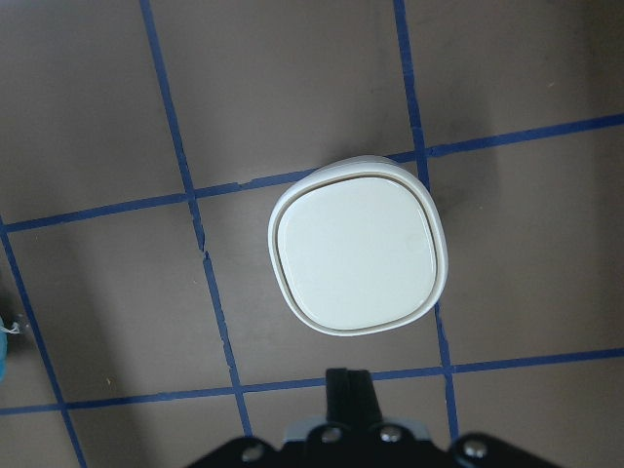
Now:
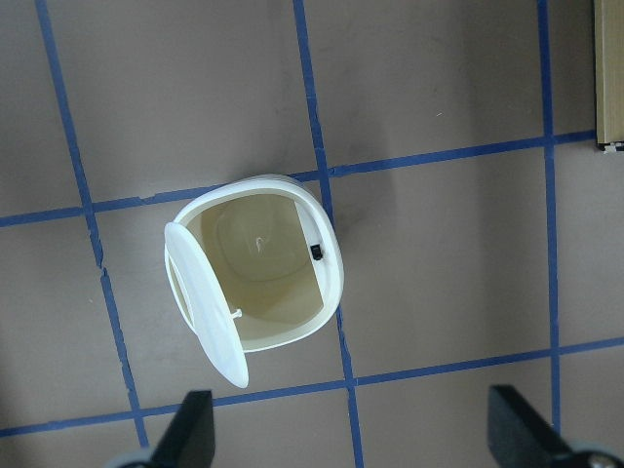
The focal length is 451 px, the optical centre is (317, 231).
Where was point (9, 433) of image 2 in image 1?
[124, 401]
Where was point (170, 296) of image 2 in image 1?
[267, 279]
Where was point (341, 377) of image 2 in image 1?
[438, 364]
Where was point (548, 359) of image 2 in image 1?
out of view
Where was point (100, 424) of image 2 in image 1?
[204, 398]
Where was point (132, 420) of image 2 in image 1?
[233, 395]
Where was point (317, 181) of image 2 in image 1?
[414, 162]
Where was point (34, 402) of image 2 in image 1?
[146, 374]
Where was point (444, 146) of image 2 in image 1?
[556, 120]
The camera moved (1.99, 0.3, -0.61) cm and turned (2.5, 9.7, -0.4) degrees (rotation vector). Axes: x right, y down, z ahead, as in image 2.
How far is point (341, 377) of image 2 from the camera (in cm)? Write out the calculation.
Same point in image 1: (438, 364)
Lens distortion: small
Corrected for the turn = (438, 364) rotated by (-2.5, -9.7, 0.4) degrees = (359, 382)
Shift in x = 359 − 341 = 18 px
Pixels from centre = 359 − 317 = 42 px
Depth = (focal length × move right − pixels from centre × move ahead) / shift = (451 × 1.99 − 42 × (-0.61)) / 18 = (897.49 − (-25.62)) / 18 = 923.11 / 18 = 51.3 cm
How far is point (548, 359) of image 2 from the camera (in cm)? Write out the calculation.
Same point in image 1: out of view, so can't triangulate
Estimated depth ≈ 52.0 cm
